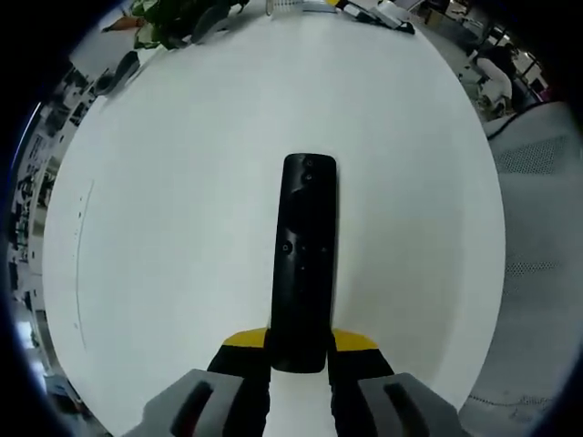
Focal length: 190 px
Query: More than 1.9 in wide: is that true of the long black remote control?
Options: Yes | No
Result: No
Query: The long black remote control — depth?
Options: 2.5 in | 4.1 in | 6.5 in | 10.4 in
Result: 4.1 in
